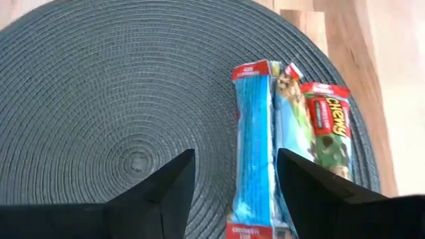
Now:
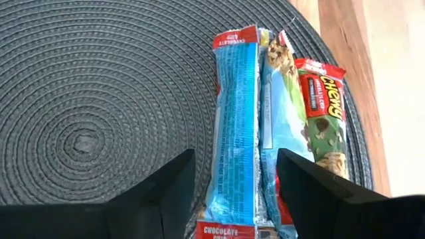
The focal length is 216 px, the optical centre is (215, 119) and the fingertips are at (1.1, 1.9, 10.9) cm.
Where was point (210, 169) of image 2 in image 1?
[235, 181]
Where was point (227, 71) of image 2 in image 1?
[245, 100]
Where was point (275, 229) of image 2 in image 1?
[289, 229]
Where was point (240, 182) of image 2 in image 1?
[258, 192]
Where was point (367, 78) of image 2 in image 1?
[374, 93]
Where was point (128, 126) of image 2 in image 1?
[169, 148]
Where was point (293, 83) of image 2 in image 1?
[300, 110]
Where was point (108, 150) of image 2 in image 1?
[156, 168]
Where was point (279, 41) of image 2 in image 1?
[287, 74]
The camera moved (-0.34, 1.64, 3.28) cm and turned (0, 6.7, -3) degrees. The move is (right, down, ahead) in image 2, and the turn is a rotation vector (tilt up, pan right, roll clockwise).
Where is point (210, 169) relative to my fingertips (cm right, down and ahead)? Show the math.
In image 1: (235, 181)
Lens distortion: small
With the camera's turn undone = (235, 181) rotated by (0, -6.7, 3) degrees = (206, 181)
Parallax in y = 181 - 169 = 12 px
Pixels from centre = 181 - 119 = 62 px
Depth = (focal length * move down - pixels from centre * move ahead) / parallax = (216 * 1.64 - 62 * 3.28) / 12 = (354.24 - 203.36) / 12 = 150.88 / 12 = 12.6 cm
Right of the camera = (x - centre x) * depth / focal length = (210 - 215) * 12.6 / 216 = -0.3 cm
Down from the camera = (y - centre y) * depth / focal length = (169 - 119) * 12.6 / 216 = 2.9 cm
From the fingertips = (right, down, depth) - fingertips = (-0.3, 2.9, 12.6) - (1.1, 1.9, 10.9) = (-1.4, 1.0, 1.7) cm
Between the fingers? maybe
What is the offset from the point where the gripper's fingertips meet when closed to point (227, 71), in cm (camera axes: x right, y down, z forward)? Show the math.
In image 1: (245, 100)
Lens distortion: small
With the camera's turn undone = (245, 100) rotated by (0, -6.7, 3) degrees = (221, 101)
Parallax in y = 101 - 71 = 30 px
Pixels from centre = 101 - 119 = -18 px
Depth = (focal length * move down - pixels from centre * move ahead) / parallax = (216 * 1.64 - (-18) * 3.28) / 30 = (354.24 - (-59.04)) / 30 = 413.28 / 30 = 13.8 cm
Right of the camera = (x - centre x) * depth / focal length = (227 - 215) * 13.8 / 216 = 0.8 cm
Down from the camera = (y - centre y) * depth / focal length = (71 - 119) * 13.8 / 216 = -3.1 cm
From the fingertips = (right, down, depth) - fingertips = (0.8, -3.1, 13.8) - (1.1, 1.9, 10.9) = (-0.3, -5.0, 2.9) cm
Between the fingers? no
